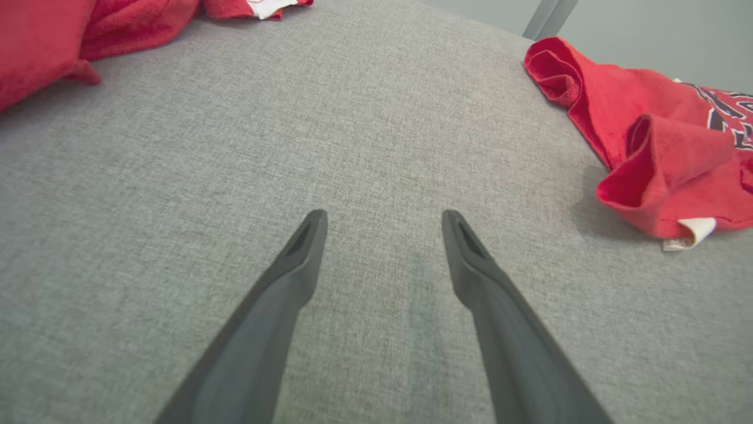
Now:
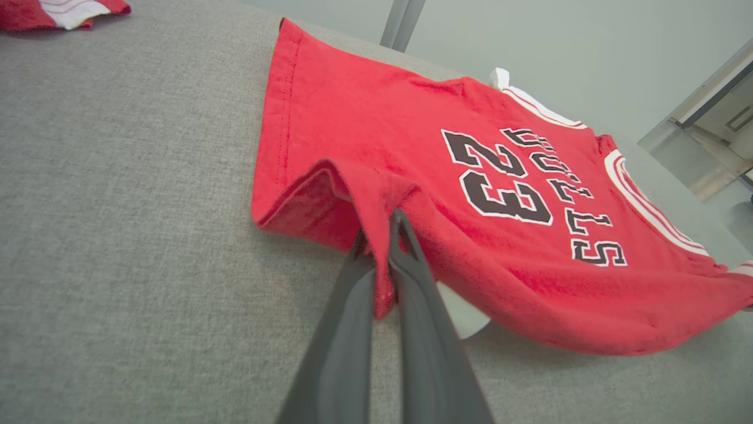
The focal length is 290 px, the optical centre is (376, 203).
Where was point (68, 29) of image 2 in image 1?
[261, 19]
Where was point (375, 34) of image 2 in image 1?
[514, 29]
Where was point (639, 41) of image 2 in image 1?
out of view
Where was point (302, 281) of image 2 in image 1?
hidden
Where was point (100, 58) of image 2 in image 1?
[291, 50]
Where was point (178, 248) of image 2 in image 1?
[376, 275]
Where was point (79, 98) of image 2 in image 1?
[276, 92]
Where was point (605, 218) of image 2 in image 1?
out of view
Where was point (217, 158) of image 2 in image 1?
[407, 171]
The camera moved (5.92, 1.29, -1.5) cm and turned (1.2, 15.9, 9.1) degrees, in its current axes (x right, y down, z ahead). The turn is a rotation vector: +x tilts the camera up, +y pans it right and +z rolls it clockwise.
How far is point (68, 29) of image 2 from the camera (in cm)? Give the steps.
Match in image 1: (261, 19)
Lens distortion: too large to triangulate
Estimated depth ~ 17.6 cm
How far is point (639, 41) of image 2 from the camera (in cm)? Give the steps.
Match in image 1: out of view, so can't triangulate
Estimated depth ~ 72.7 cm
